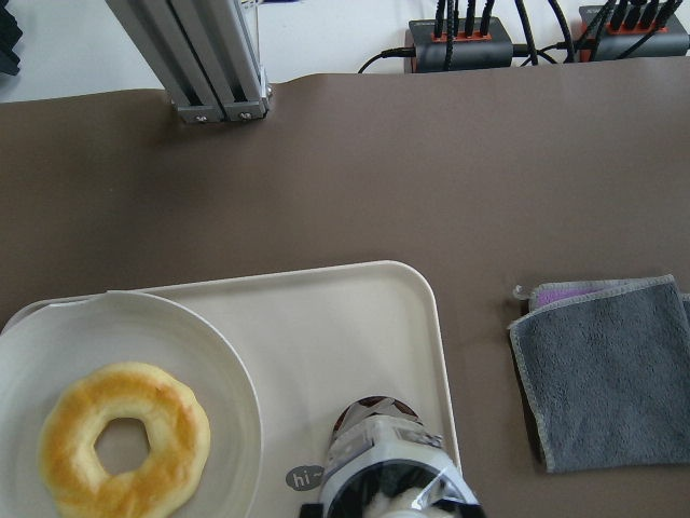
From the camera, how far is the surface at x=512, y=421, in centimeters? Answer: 34.7 centimeters
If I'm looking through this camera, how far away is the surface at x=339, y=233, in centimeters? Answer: 37.0 centimeters
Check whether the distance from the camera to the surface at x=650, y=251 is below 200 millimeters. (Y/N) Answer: N
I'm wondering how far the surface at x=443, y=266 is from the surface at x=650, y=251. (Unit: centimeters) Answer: 15.4 centimeters
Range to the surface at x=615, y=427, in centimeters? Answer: 33.6 centimeters
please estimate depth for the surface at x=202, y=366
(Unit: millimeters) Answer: 343 millimeters
